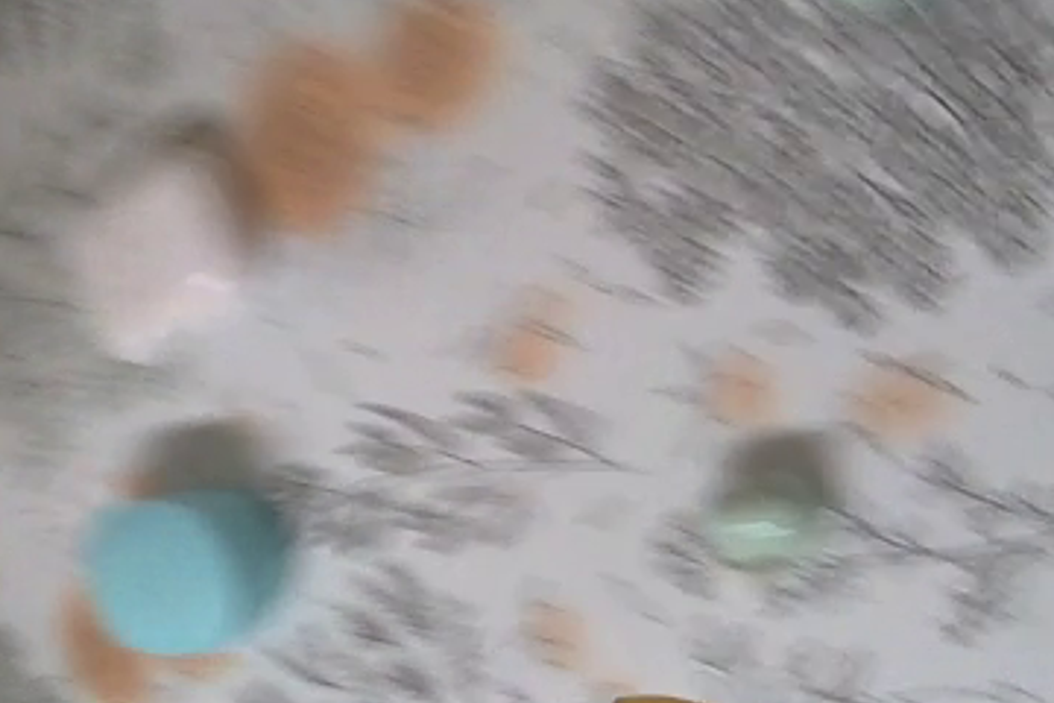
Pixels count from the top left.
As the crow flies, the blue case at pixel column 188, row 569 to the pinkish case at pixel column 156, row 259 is 77 mm.
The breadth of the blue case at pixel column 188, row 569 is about 39 mm.
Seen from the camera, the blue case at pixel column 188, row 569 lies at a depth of 283 mm.
